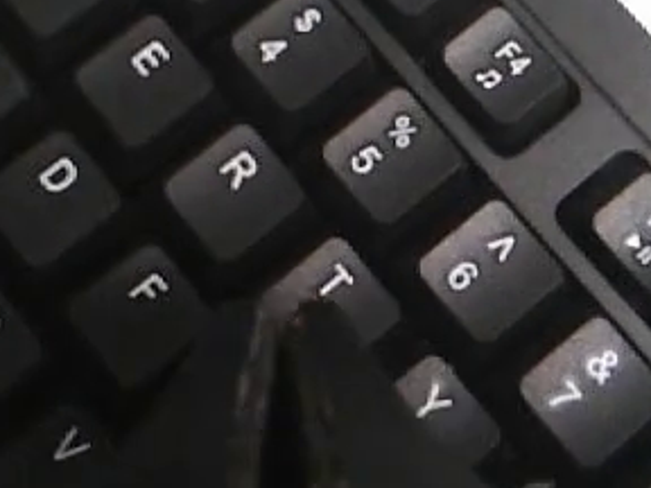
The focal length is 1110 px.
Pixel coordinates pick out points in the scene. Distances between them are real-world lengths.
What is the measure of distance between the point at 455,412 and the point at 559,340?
0.016m

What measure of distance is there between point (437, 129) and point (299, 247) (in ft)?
0.078

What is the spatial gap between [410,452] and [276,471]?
0.080 ft

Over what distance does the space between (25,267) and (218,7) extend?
0.140ft

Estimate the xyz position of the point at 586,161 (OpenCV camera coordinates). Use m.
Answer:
(0.034, -0.011, 0.150)

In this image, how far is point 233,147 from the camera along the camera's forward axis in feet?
0.473

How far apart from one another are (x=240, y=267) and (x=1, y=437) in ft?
0.119

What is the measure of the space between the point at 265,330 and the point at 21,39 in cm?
6.3

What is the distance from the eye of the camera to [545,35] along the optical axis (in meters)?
0.151

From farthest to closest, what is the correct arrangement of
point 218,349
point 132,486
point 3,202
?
point 3,202
point 218,349
point 132,486

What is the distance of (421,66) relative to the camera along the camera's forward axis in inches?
5.89

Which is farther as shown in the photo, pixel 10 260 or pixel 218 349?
pixel 10 260

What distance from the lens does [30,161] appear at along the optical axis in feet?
0.469

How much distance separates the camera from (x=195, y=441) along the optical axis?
86 mm

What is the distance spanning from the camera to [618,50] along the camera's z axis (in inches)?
5.96

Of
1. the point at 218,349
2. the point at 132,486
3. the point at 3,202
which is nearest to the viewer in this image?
the point at 132,486

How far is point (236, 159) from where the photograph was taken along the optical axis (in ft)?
0.473

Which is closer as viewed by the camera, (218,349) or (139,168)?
(218,349)

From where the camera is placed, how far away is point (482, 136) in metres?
0.149

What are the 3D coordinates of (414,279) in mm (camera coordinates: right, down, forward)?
(11, 4, 146)

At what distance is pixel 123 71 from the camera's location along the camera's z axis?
0.145 meters

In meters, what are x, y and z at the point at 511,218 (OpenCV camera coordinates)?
(0.024, -0.003, 0.145)

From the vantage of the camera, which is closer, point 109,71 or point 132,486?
point 132,486
